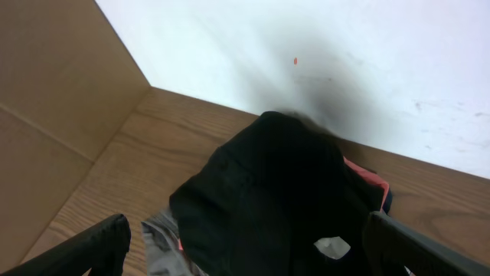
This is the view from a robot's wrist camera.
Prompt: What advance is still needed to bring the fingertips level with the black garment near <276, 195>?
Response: About 15.7 cm along the axis.

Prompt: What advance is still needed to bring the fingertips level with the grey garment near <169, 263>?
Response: About 13.5 cm along the axis.

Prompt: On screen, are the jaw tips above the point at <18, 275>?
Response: Yes.

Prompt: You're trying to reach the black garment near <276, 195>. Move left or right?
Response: That's right.

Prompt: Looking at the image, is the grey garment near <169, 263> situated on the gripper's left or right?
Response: The grey garment near <169, 263>? left.

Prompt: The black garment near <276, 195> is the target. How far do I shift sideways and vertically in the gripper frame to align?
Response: Move the gripper 3.4 cm to the right and 11.3 cm down.

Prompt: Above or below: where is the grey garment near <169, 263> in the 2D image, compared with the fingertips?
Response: In the 2D image, the grey garment near <169, 263> is below the fingertips.

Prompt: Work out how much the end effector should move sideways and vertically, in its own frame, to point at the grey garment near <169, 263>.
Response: To line the gripper up with the grey garment near <169, 263> in its own frame, it should move 9.5 cm to the left and 20.1 cm down.

